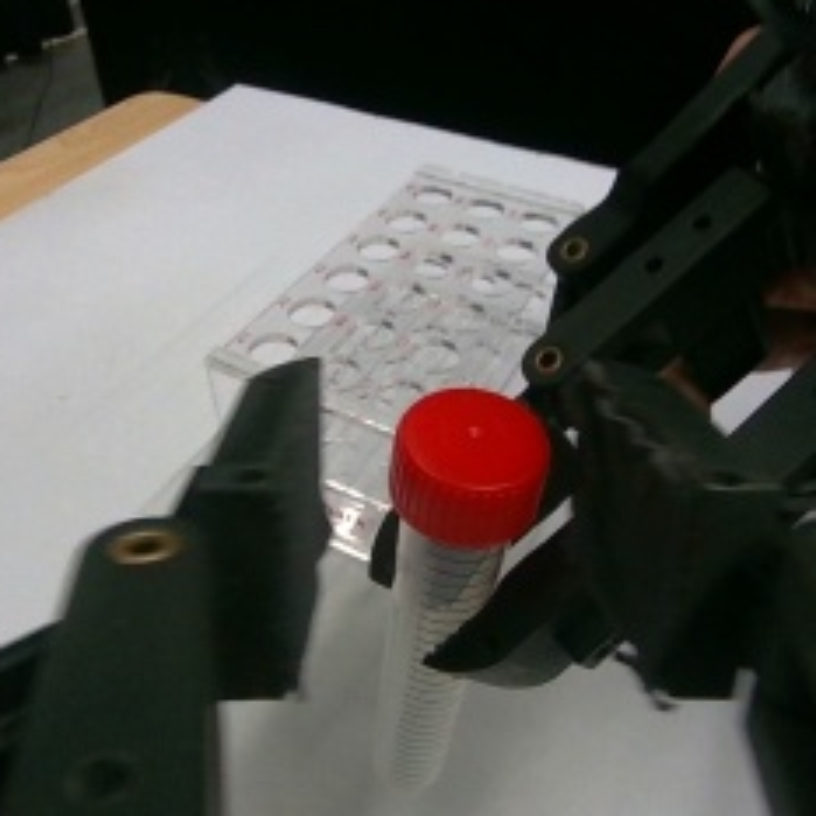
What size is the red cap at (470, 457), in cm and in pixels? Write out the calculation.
Actual size ≈ 2.2 cm
Edge pixels: (453, 545), (484, 390)
Size in the image = √((484 - 453)² + (545 - 390)²) = 158 px
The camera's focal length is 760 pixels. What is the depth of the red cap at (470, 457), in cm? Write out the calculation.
Distance from the camera = focal length · actual size / size in the image = 760 · 2.2 / 158 = 10.6 cm
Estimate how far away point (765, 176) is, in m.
0.130
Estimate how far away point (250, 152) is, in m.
0.513
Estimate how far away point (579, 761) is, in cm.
22.3
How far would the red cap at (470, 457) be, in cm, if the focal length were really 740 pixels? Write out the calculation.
Distance from the camera = focal length · actual size / size in the image = 740 · 2.2 / 158 = 10.3 cm
